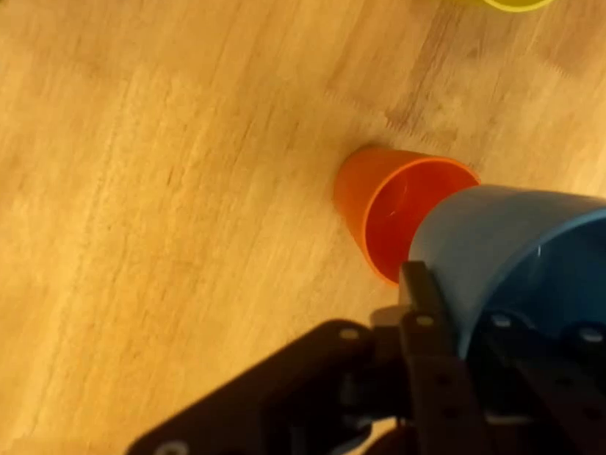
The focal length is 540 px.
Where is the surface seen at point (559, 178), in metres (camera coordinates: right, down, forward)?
(0.197, -0.037, 0.406)

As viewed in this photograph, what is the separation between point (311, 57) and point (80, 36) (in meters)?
0.13

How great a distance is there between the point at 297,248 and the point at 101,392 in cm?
16.3

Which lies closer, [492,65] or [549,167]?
[492,65]

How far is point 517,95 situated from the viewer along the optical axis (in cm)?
37.3

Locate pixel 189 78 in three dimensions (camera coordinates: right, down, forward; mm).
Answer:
(-65, -86, 316)

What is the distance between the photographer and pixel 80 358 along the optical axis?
356 millimetres

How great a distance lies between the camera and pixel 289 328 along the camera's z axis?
388 mm

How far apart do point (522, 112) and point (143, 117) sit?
257 millimetres

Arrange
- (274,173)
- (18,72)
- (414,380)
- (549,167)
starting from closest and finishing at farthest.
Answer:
1. (414,380)
2. (18,72)
3. (274,173)
4. (549,167)

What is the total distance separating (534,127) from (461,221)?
26.2 cm

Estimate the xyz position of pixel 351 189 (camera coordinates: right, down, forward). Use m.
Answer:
(0.028, -0.022, 0.313)

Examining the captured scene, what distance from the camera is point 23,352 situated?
1.132 ft

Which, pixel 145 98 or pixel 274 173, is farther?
pixel 274 173

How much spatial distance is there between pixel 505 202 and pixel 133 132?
232 millimetres

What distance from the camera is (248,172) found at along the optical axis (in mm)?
343

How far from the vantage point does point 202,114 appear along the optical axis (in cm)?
32.4

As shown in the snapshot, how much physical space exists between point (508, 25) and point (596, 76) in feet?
0.28

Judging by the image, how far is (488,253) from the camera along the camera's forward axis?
13.4 cm

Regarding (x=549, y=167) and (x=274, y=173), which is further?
(x=549, y=167)

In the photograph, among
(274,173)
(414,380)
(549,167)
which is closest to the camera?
(414,380)

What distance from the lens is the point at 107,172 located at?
0.32 m

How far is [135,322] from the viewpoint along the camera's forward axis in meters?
0.36
